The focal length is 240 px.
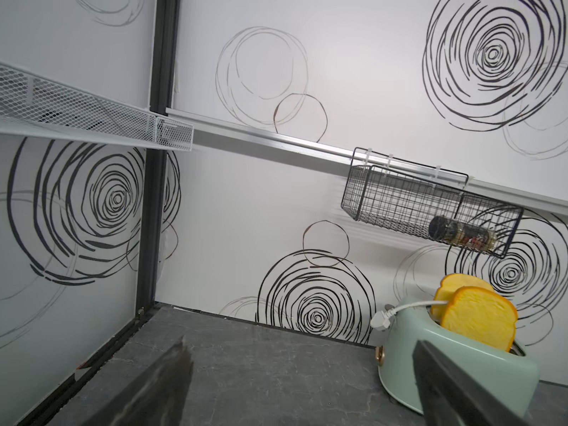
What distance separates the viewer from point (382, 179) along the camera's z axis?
1.723 ft

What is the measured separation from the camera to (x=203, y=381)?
1.396 feet

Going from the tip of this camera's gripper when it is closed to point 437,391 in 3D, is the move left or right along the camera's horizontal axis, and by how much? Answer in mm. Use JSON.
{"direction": "right", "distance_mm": 44}

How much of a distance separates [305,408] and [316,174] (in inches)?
17.07

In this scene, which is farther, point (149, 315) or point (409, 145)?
point (149, 315)

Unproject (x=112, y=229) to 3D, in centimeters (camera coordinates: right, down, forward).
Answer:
(-33.1, 3.1, 48.9)

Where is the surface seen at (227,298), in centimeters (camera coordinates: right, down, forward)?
(-14.6, 21.1, 63.6)

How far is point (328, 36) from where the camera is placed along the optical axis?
19.95 inches

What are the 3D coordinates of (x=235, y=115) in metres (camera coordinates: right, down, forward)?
(-0.109, -0.208, 0.557)

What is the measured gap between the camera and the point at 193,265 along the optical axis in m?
0.633

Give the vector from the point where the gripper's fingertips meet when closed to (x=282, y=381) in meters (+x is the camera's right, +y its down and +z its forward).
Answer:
(-0.009, 0.246, 0.355)

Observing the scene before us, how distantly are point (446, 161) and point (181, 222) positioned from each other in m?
0.652

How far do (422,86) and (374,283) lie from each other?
1.474 ft

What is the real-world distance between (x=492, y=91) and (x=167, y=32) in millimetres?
694

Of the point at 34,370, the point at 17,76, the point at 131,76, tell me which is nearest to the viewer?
the point at 17,76

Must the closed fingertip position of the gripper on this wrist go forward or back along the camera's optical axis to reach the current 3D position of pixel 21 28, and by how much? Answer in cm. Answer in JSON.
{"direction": "forward", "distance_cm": 19.8}

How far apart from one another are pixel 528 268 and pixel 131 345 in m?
0.918

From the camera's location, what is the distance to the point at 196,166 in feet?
1.945

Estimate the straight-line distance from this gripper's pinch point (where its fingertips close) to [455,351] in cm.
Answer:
43.1

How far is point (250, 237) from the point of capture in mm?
612

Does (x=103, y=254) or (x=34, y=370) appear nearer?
(x=34, y=370)

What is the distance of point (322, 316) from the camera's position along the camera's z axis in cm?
62.7

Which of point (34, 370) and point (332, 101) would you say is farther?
point (332, 101)

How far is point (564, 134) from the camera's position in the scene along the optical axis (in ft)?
1.621

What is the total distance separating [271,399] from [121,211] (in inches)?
17.29

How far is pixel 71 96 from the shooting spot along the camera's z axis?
1.071 ft

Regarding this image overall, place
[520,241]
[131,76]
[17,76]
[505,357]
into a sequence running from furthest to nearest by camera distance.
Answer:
[520,241]
[131,76]
[505,357]
[17,76]
